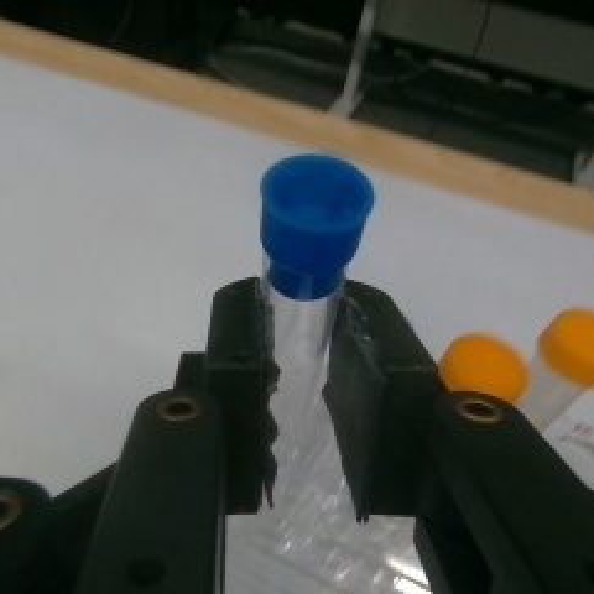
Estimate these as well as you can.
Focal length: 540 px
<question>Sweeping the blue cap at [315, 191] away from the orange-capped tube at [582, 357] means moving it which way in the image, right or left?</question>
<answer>left</answer>
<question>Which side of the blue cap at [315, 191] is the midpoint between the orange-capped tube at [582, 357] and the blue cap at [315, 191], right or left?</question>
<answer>right</answer>
